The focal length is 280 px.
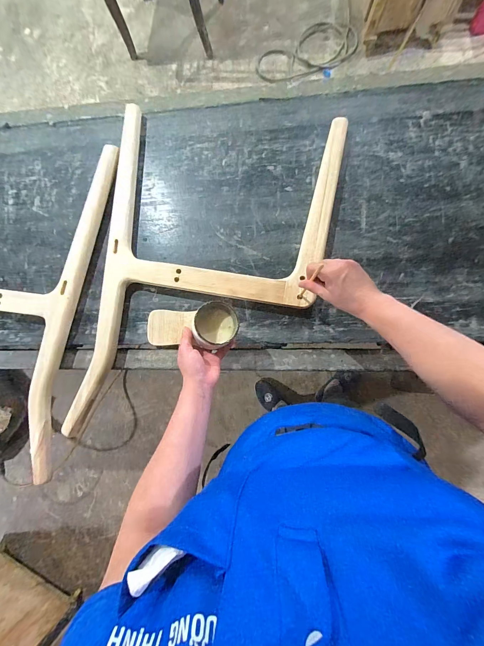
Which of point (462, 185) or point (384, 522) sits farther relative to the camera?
point (462, 185)

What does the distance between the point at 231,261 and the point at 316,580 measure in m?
0.563

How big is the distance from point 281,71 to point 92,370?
168.1cm

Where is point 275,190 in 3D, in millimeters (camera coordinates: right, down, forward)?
(76, -302, 641)

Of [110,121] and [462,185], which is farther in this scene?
[110,121]

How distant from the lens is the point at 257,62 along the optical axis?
4.629 feet

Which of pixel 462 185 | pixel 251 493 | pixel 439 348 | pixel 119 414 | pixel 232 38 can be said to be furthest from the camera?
pixel 232 38

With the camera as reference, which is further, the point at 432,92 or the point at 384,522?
the point at 432,92

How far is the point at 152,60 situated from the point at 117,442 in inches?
79.68

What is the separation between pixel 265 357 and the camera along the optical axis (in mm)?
620

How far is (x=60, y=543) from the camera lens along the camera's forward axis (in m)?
1.306

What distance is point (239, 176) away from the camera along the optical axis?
653 millimetres

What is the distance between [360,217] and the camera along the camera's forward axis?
0.615 meters

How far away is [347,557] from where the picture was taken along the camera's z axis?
18.0 cm

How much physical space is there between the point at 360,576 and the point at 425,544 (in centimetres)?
5.0

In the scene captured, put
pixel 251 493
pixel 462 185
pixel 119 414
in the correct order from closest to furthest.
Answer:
1. pixel 251 493
2. pixel 462 185
3. pixel 119 414

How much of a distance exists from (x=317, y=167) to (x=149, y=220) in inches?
16.16

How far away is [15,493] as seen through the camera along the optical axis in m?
1.351

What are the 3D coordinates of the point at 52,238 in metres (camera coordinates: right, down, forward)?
(-0.472, -0.210, 0.699)

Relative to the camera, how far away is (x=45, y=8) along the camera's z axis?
157.8 centimetres

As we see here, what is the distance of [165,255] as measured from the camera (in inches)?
25.95

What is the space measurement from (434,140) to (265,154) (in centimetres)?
36.6

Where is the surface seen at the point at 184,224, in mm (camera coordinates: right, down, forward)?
(-138, -234, 667)
